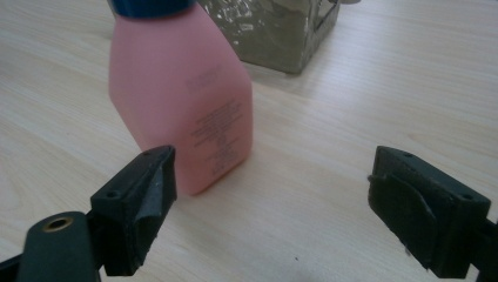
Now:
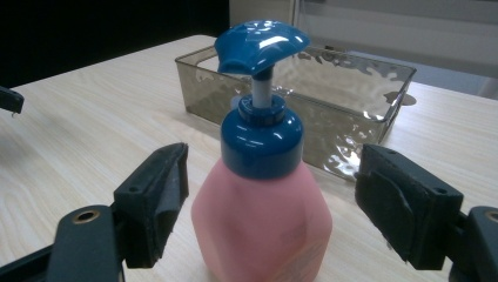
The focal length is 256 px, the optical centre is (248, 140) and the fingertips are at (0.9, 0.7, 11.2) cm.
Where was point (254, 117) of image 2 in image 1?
out of view
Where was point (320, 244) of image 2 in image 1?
[239, 103]
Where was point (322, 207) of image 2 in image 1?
[233, 62]
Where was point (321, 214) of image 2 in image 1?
[232, 68]
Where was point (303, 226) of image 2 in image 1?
[211, 75]
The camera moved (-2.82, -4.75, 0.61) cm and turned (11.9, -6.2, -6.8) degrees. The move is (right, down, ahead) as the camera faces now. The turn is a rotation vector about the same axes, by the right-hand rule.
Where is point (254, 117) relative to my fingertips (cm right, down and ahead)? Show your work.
Same point in image 1: out of view, so can't triangulate
Depth ~ 10.2 cm
Right of the camera = (x - centre x) * depth / focal length = (254 - 248) * 10.2 / 256 = 0.2 cm
Down from the camera = (y - centre y) * depth / focal length = (117 - 140) * 10.2 / 256 = -0.9 cm
Offset = (right, down, depth) - fingertips = (0.2, -0.9, 10.2) - (0.9, 0.7, 11.2) = (-0.7, -1.6, -1.0) cm
Between the fingers? no
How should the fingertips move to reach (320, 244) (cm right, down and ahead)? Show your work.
Same point in image 1: (239, 103)
Lens distortion: small
With the camera's turn undone = (239, 103) rotated by (-11.9, 6.2, 6.8) degrees = (268, 157)
Disparity in y = 157 - 244 = -87 px
Pixels from centre = 157 - 140 = 17 px
Depth = (focal length * move down - pixels from centre * move ahead) / disparity = (256 * (-4.75) - 17 * 0.61) / (-87) = (-1216 - 10.37) / (-87) = -1226.37 / (-87) = 14.1 cm
Right of the camera = (x - centre x) * depth / focal length = (320 - 248) * 14.1 / 256 = 4.0 cm
Down from the camera = (y - centre y) * depth / focal length = (244 - 140) * 14.1 / 256 = 5.7 cm
Offset = (right, down, depth) - fingertips = (4.0, 5.7, 14.1) - (0.9, 0.7, 11.2) = (3.1, 5.0, 2.9) cm
Between the fingers? no
